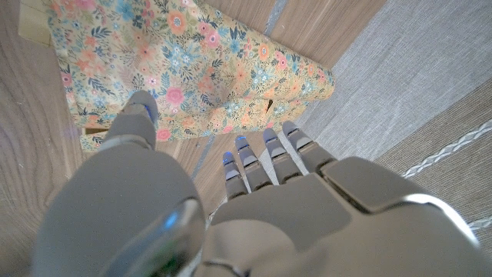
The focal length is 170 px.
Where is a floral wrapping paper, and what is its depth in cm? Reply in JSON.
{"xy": [229, 83], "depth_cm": 24.4}
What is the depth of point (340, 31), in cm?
36.8
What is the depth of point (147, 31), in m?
0.178
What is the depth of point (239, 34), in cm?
22.3
